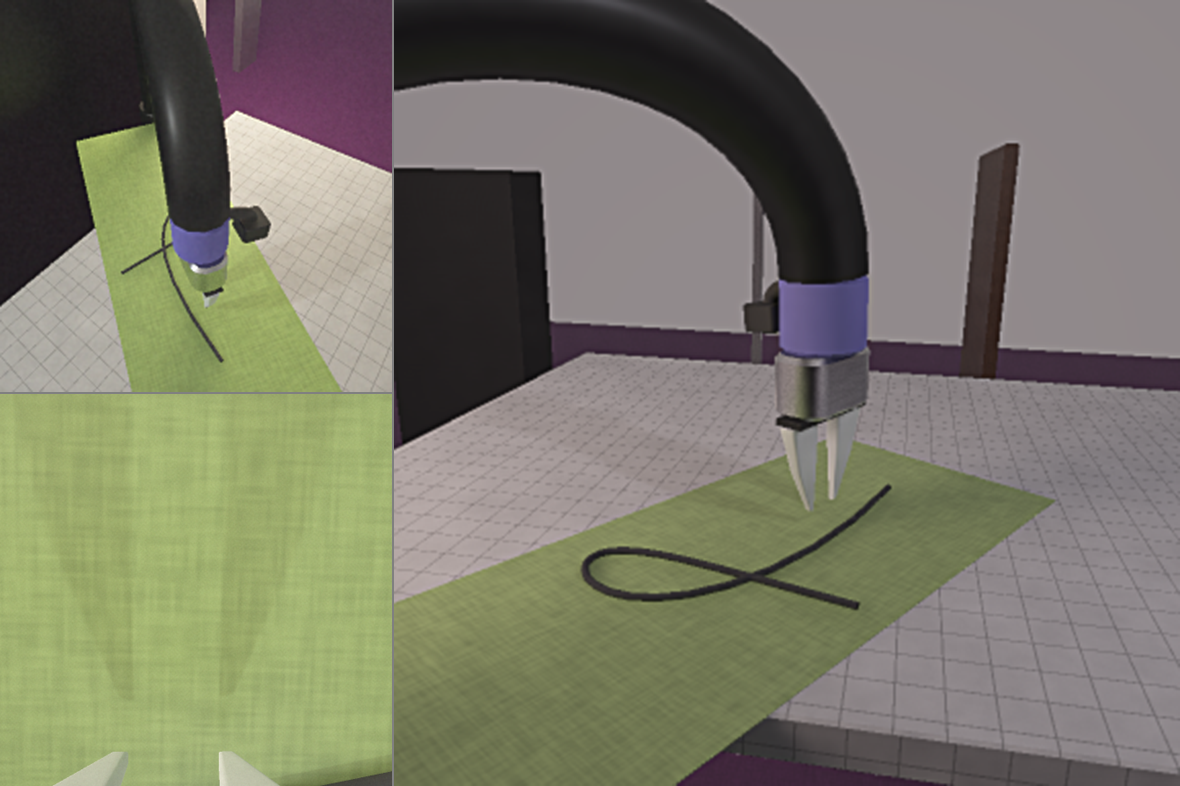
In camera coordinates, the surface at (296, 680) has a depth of 0.15 metres.
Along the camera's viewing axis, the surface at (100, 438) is 0.14 metres out.
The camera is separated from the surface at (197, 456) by 0.14 metres.
